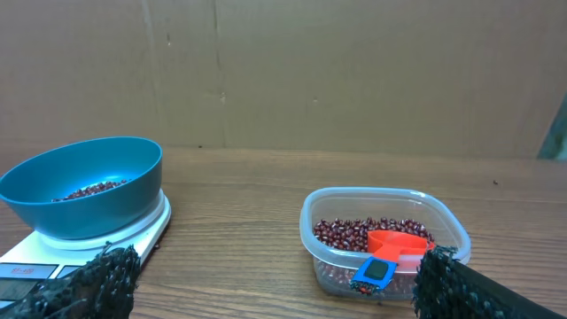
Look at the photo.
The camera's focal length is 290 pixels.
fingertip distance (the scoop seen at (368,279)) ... 0.132 metres
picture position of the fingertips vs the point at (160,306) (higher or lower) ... higher
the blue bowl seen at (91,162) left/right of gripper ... left
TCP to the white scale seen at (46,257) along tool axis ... 0.168 metres
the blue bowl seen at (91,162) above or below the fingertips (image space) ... above
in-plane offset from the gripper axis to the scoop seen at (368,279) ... right by 0.061 metres, down by 0.090 metres
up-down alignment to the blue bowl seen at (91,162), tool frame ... down by 0.104 metres
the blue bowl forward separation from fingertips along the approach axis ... 0.294 metres
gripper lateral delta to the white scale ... left by 0.262 metres
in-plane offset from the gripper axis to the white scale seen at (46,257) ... left by 0.262 metres, down by 0.161 metres
